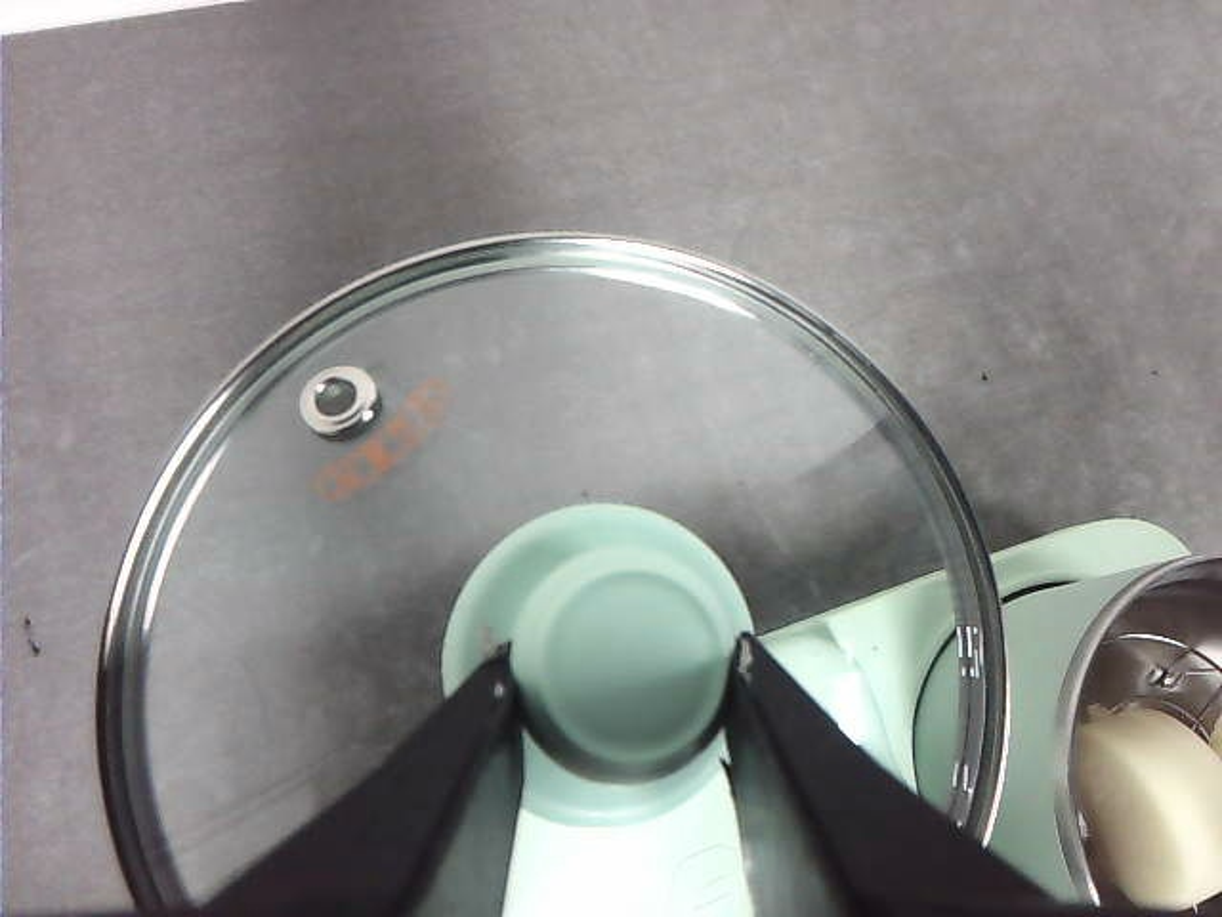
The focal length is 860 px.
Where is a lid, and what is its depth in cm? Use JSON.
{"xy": [485, 386], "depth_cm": 41.3}
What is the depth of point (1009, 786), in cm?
29.0
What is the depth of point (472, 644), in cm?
12.5
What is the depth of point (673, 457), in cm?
41.0
